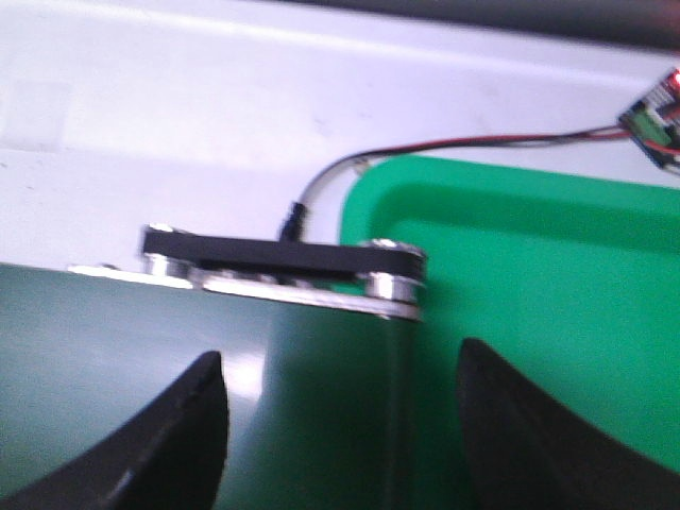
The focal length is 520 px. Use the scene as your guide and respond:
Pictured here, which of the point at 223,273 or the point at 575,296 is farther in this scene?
the point at 575,296

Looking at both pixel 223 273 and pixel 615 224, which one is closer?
pixel 223 273

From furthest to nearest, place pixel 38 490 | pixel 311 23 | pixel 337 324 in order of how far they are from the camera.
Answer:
pixel 311 23 → pixel 337 324 → pixel 38 490

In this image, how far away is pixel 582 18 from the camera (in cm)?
29.4

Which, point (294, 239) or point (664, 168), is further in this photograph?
point (664, 168)

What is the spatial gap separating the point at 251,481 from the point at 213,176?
153 millimetres

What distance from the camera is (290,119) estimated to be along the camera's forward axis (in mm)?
281

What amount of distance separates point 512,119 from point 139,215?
20.2 centimetres

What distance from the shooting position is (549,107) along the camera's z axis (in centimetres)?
28.7

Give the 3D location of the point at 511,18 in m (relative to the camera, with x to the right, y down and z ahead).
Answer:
(0.099, -0.127, 0.298)

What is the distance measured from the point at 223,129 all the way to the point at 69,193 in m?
0.083

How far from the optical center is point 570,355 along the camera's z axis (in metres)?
0.254

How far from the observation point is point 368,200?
0.772 ft

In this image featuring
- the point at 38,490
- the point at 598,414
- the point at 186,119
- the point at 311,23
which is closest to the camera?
the point at 38,490

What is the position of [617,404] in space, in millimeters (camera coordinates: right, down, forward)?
(133, 76, 249)

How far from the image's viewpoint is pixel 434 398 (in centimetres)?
24.5

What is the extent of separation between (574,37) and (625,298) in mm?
149

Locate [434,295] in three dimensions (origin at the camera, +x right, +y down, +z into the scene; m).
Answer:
(0.048, 0.026, 0.257)

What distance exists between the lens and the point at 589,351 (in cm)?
25.5

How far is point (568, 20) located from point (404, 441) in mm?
248

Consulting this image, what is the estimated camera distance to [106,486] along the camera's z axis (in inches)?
2.62

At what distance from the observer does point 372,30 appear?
0.980 feet

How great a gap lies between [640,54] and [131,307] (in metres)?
0.300
